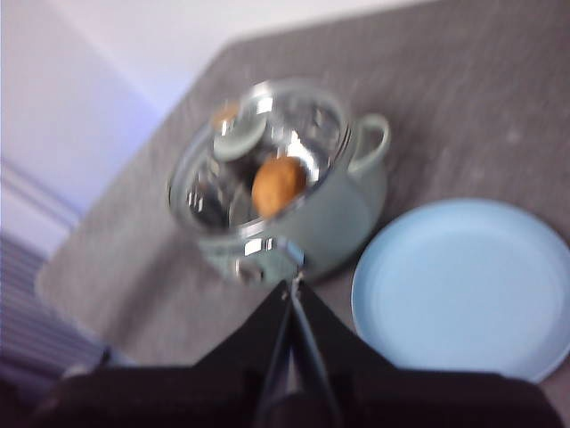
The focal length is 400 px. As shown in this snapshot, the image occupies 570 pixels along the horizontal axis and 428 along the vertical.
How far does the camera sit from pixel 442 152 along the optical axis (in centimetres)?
50.8

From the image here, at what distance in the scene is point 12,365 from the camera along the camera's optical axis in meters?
1.347

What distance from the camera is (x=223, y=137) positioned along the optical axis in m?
0.428

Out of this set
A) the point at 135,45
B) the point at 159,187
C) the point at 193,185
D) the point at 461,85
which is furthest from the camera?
the point at 135,45

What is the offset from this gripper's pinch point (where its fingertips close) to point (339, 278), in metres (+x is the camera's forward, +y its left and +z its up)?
(0.337, -0.056, -0.052)

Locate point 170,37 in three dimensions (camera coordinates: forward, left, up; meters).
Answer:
(1.187, 0.358, 0.514)

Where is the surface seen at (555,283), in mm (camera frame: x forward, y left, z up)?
(355, -232, -62)

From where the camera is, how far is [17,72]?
122.0 cm

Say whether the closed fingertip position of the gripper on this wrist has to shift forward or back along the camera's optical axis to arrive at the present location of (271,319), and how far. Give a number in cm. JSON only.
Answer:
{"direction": "back", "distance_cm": 3.4}

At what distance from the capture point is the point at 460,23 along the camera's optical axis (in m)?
0.636

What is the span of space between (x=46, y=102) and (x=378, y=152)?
1.290 meters

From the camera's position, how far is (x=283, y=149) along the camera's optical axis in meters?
0.546

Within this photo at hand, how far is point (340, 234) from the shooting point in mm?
421

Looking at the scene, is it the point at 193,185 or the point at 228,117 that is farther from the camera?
the point at 193,185

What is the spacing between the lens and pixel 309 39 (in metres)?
0.855

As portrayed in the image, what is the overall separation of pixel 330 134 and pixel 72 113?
118.5 centimetres

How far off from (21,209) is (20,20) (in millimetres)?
591

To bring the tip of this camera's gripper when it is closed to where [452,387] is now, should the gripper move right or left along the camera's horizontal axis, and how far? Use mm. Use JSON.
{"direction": "right", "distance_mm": 22}

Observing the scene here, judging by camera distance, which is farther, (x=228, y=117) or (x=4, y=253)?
(x=4, y=253)

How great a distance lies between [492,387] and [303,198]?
0.328m

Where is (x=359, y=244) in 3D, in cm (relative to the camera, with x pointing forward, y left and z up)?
(44.7, -7.5, -3.6)

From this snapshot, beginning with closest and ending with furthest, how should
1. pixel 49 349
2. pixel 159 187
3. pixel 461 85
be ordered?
pixel 461 85
pixel 159 187
pixel 49 349

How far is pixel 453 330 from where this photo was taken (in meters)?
0.374

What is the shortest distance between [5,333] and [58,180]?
0.537 metres

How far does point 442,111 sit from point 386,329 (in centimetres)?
31.1

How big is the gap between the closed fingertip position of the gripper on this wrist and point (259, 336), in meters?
0.043

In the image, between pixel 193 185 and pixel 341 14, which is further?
pixel 341 14
